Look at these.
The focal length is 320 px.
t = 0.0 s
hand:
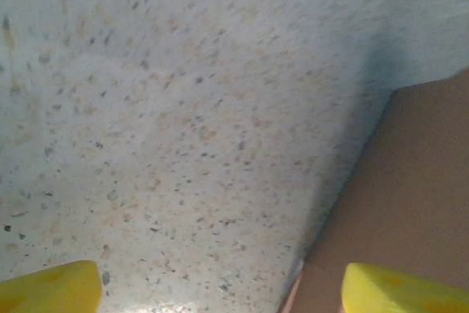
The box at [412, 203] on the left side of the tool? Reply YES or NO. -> NO.
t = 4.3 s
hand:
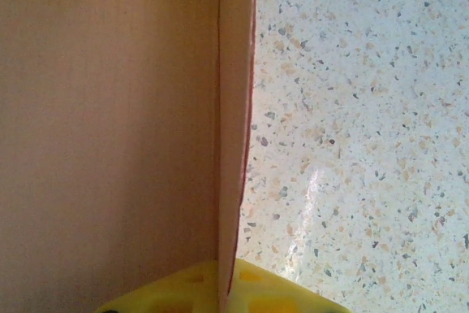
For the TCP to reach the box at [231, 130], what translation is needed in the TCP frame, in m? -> 0.003 m right, 0.039 m up, 0.020 m forward.
